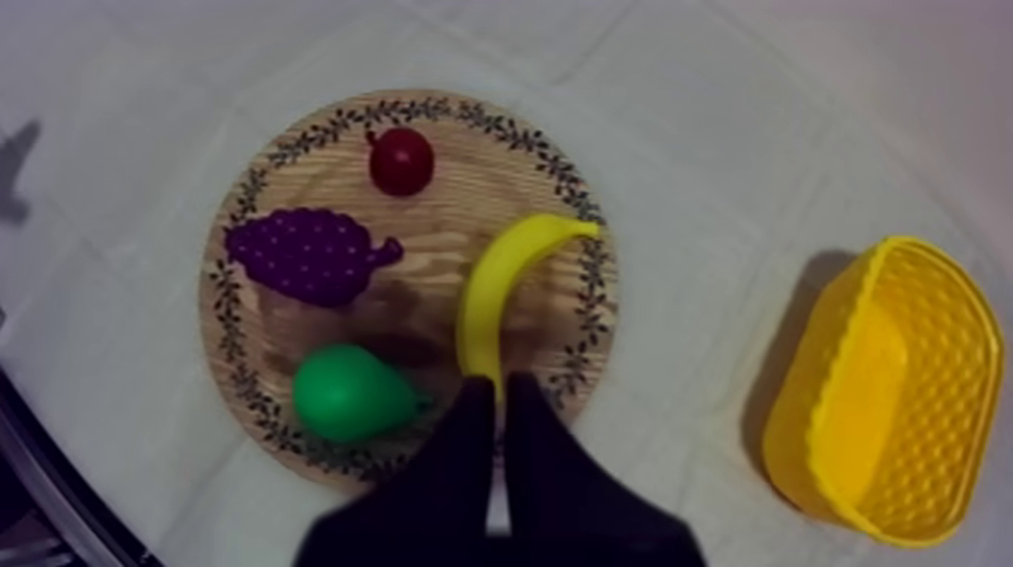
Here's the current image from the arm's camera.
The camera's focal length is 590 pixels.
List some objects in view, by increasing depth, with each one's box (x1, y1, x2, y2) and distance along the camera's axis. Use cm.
green toy pear: [292, 344, 425, 443]; 33.2 cm
purple toy grapes: [225, 208, 404, 308]; 35.8 cm
red toy cherry: [368, 128, 434, 196]; 39.0 cm
yellow toy banana: [457, 214, 600, 401]; 39.2 cm
round wooden board: [199, 90, 617, 489]; 43.2 cm
yellow plastic basket: [763, 237, 1002, 547]; 43.6 cm

